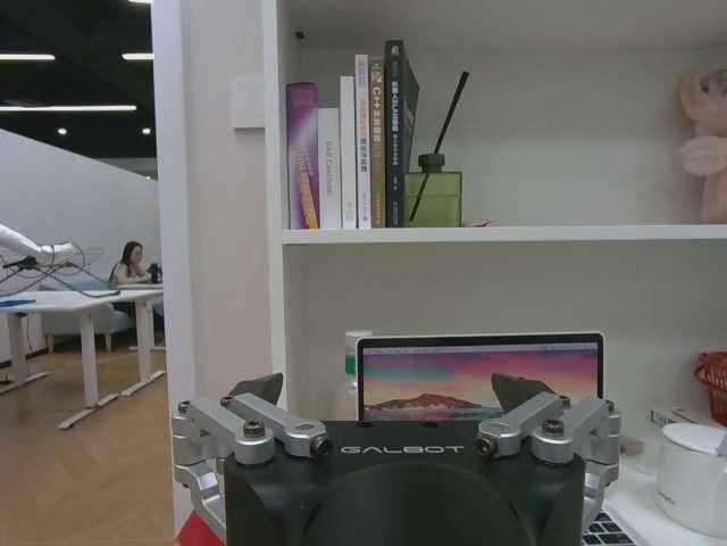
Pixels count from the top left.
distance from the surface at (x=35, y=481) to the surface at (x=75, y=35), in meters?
Going straight from the surface at (x=35, y=481) to the surface at (x=75, y=35) covers 4.80 m.
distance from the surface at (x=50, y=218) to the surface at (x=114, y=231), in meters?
Going straight from the surface at (x=50, y=218) to the surface at (x=114, y=231) covers 0.89 m.
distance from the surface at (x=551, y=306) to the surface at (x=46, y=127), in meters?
Going straight from the surface at (x=551, y=306) to the surface at (x=46, y=127) covers 5.66 m.
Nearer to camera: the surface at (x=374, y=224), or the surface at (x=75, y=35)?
Between the surface at (x=374, y=224) and the surface at (x=75, y=35), the one that comes first in depth is the surface at (x=374, y=224).
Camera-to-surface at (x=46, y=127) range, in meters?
Measured from the camera, the surface at (x=46, y=127) is 4.73 m away.
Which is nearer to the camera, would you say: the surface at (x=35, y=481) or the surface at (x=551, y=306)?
In the depth comparison of the surface at (x=35, y=481) and the surface at (x=551, y=306), the closer one is the surface at (x=551, y=306).
